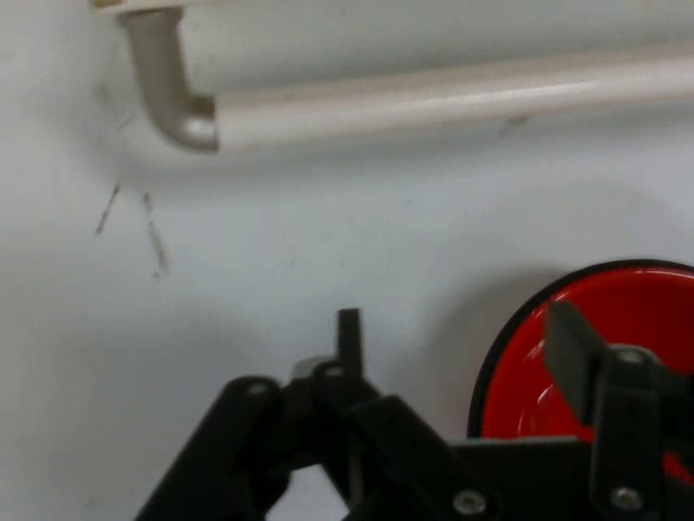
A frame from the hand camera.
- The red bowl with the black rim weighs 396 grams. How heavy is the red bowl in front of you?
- 396 grams
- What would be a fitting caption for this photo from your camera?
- A black gripper reaches over a white surface beside a round, dark-rimmed object and a pale bar.
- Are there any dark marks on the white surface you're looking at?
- Yes, there are a few dark scuff marks on the white surface.
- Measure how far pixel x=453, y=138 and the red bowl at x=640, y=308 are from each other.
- Roughly 101 mm.
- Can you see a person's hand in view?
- No, none is visible.
